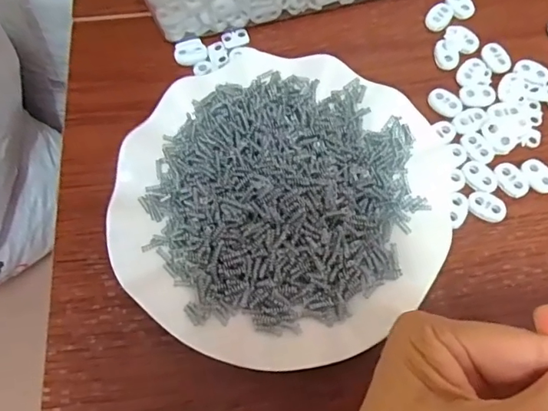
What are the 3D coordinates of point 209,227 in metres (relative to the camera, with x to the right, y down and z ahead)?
(-0.036, 0.012, 0.280)

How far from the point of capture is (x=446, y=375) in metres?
0.176

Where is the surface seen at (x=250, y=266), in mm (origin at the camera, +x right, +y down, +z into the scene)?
(-13, 33, 275)

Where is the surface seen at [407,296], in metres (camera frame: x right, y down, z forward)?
(0.070, 0.048, 0.265)

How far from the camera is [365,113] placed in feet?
1.008

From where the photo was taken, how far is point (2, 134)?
25.68 inches

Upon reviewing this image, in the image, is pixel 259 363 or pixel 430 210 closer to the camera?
pixel 259 363

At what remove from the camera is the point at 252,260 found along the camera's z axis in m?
0.277

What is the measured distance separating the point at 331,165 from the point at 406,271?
0.241ft

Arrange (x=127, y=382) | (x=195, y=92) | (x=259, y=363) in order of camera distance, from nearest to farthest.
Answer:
(x=259, y=363) → (x=127, y=382) → (x=195, y=92)

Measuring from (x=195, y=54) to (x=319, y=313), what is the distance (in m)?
0.195

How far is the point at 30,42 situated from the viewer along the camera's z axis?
0.700 meters

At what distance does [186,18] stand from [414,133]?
0.543ft

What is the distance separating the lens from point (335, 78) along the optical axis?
316mm

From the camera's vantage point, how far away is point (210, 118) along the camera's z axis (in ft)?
0.998

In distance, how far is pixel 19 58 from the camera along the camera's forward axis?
69.6cm

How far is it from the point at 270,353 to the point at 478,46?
24.4 cm

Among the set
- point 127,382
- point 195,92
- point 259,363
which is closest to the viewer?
point 259,363

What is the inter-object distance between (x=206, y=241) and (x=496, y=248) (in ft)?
0.550

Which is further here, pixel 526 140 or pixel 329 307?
pixel 526 140

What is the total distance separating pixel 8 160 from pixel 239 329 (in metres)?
0.536

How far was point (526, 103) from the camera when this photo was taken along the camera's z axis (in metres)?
0.324
